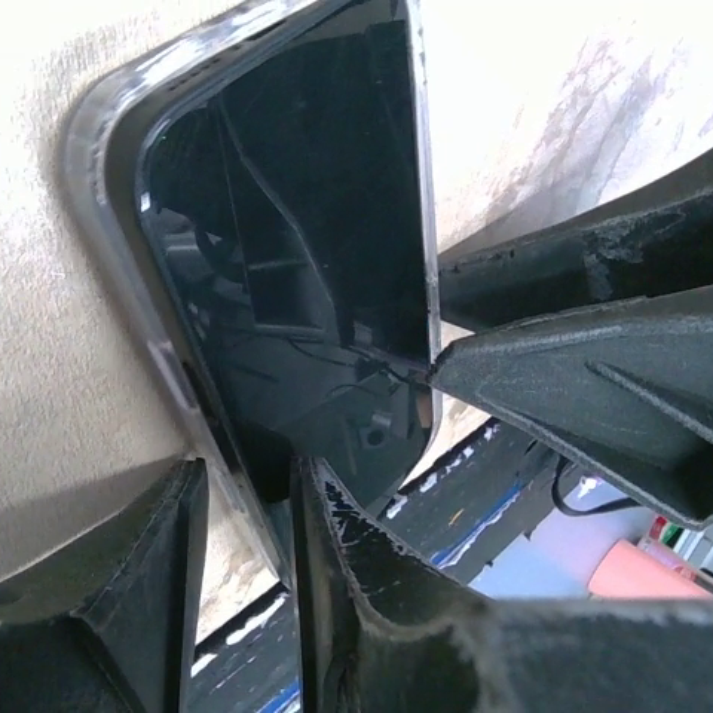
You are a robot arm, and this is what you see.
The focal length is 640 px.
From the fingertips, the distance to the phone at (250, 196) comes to 67 mm.
